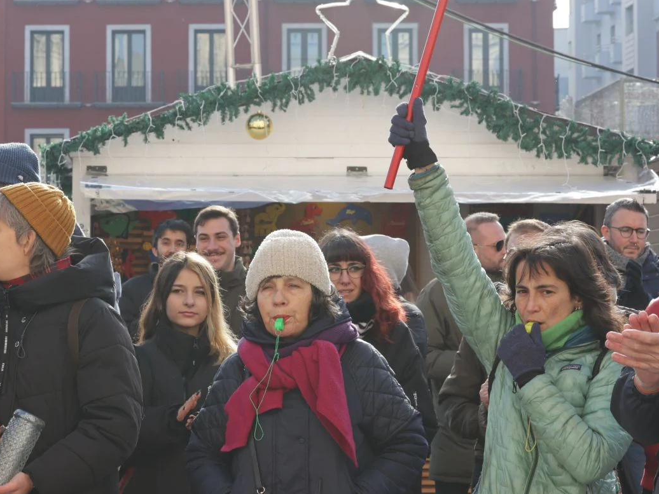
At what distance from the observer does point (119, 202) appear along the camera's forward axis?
1036cm

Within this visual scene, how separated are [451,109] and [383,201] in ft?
3.31

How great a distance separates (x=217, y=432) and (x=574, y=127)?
7287 millimetres

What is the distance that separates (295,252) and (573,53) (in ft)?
224

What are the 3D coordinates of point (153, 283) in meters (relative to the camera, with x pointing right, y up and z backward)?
(-0.75, -0.16, -5.76)

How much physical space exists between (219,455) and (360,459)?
1.49 ft

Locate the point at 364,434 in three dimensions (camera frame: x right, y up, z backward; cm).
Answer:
(11, -61, -436)

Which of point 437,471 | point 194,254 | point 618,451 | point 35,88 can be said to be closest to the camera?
point 618,451

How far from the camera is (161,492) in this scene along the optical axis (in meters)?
4.90

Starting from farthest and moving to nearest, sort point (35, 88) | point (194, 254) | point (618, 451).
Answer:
point (35, 88), point (194, 254), point (618, 451)

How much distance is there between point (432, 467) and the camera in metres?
6.47

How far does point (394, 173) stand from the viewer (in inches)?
169

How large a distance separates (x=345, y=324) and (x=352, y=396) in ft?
0.84

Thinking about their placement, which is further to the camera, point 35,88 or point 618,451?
point 35,88

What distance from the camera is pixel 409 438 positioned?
4330 millimetres

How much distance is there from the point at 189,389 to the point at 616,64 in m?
63.2

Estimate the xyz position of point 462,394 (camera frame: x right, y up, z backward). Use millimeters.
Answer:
(535, -596, -5467)

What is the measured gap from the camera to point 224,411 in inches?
170

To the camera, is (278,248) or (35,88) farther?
(35,88)

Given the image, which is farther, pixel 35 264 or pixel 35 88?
pixel 35 88

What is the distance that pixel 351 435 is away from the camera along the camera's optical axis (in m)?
4.19

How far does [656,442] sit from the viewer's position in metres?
3.68

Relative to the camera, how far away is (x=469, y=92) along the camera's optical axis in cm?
1101
